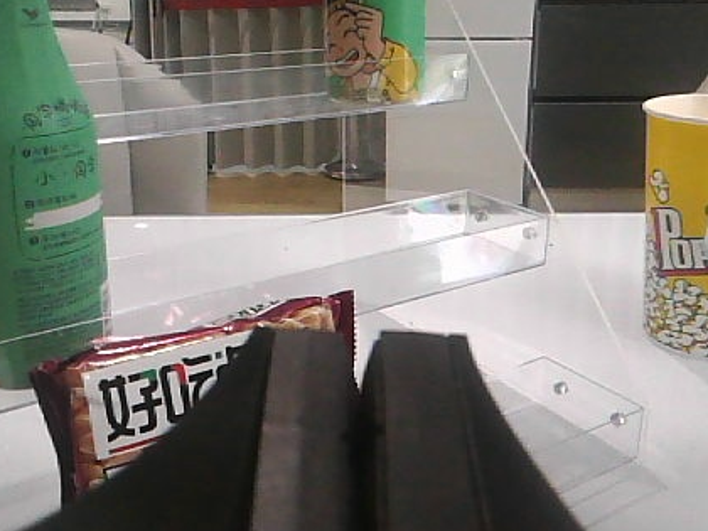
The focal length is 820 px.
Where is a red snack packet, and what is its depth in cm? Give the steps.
Location: (113, 398)
Edge pixels: (50, 435), (307, 297)
Size in pixels = √((307 − 50)² + (435 − 297)²) = 292 px
Actual size ≈ 12.6 cm
Distance = focal length × actual size ÷ size in pixels = 820 × 12.6 ÷ 292 = 35.4 cm
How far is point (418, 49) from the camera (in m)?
0.522
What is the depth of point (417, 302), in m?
0.717
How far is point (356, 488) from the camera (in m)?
0.082
